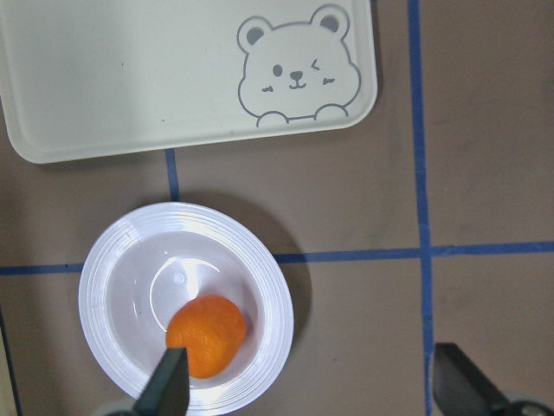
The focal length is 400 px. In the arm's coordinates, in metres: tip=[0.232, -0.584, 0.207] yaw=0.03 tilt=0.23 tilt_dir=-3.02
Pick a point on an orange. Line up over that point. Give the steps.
Orange: pixel (209, 325)
Where the gripper would land: (345, 245)
Gap right in the image ≈ -0.115 m
Gap up in the image ≈ -0.064 m
Image right, in the arm's axes = (cos(yaw), sin(yaw)) = (cos(0.03), sin(0.03)) = (1.000, 0.030)
Image up, in the arm's axes = (-sin(yaw), cos(yaw)) = (-0.030, 1.000)
Move = gap right * image right + gap up * image up = -0.115 * (1.000, 0.030) + (-0.064) * (-0.030, 1.000) = (-0.113, -0.067) m
Goal = tip + move = (0.232, -0.584) + (-0.113, -0.067) = (0.119, -0.651) m
Length of the move = sqrt((-0.113)^2 + (-0.067)^2) = 0.131 m
Already lined up (within 0.02 m)? 0.131 >= 0.02, so no
